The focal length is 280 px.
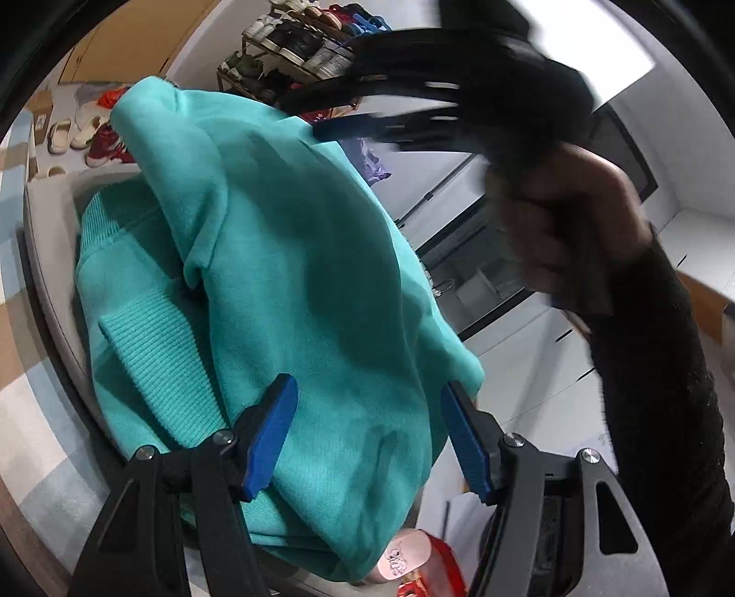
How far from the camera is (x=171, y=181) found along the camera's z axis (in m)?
0.083

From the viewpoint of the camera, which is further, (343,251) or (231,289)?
(343,251)

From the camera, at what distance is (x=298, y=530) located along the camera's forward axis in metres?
0.089

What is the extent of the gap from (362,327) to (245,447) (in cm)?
8.0

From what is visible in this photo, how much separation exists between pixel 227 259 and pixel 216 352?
35mm

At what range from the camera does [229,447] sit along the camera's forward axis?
2.64 inches

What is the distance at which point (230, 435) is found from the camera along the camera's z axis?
0.071m

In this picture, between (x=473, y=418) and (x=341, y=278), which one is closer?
(x=473, y=418)

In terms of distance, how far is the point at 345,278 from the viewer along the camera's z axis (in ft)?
0.437

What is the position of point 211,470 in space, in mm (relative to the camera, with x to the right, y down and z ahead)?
(-41, 40, 58)

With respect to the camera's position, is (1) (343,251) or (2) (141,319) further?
(1) (343,251)

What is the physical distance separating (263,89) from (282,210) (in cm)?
135.0

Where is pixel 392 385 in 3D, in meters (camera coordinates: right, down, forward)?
(0.012, 0.032, 0.135)

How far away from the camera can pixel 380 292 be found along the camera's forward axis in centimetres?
13.8

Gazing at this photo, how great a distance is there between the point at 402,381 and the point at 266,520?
0.298 feet

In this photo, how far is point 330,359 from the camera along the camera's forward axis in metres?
0.125

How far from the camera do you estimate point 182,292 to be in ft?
0.300

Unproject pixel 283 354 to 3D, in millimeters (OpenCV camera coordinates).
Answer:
(-34, 14, 110)

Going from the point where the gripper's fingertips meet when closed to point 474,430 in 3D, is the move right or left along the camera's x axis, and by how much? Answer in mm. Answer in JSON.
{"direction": "right", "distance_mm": 36}

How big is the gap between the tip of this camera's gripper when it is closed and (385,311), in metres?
0.040

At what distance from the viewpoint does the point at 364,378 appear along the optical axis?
13.0 centimetres

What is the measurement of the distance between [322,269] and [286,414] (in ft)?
0.220

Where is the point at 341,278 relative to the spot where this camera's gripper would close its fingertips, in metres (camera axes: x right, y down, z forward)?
(-0.012, -0.054, 0.002)

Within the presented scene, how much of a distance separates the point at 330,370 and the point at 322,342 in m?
0.013
